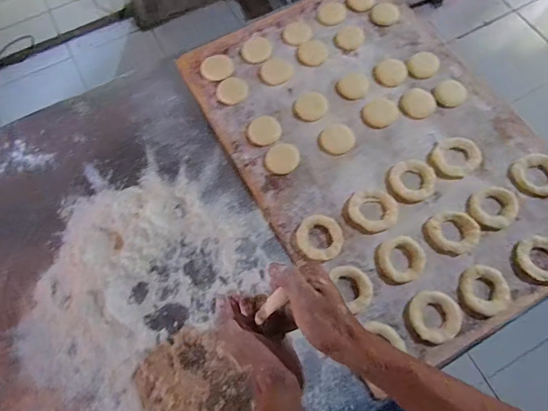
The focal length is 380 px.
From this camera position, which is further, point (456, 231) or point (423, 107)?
point (423, 107)

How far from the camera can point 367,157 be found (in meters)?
0.59

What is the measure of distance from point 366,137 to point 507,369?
4.645 ft

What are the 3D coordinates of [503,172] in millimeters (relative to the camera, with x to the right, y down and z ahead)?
(336, -49, 588)

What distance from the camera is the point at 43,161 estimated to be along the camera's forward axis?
595 millimetres

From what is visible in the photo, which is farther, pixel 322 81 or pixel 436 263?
pixel 322 81

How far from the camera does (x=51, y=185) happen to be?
585mm

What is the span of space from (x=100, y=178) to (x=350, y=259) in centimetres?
39.7

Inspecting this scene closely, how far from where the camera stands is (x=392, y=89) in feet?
2.09

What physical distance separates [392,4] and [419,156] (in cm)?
31.6

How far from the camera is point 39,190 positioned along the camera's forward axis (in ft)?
1.91

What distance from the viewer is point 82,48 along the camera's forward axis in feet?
5.97

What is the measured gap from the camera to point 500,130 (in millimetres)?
610

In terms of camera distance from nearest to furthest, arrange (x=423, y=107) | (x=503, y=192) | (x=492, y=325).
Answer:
1. (x=492, y=325)
2. (x=503, y=192)
3. (x=423, y=107)

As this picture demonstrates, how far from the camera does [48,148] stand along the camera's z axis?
60.1cm

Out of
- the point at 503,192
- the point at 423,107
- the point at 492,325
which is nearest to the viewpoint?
the point at 492,325

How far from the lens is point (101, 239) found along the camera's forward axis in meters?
0.54

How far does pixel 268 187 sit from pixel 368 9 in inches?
15.89

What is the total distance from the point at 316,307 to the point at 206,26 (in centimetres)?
187.7

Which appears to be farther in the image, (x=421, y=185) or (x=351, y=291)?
(x=421, y=185)

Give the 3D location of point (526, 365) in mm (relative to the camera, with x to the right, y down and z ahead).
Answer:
(943, 596, 1525)

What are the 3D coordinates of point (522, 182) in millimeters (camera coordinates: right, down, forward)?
(356, -33, 574)

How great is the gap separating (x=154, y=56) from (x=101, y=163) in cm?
148.0
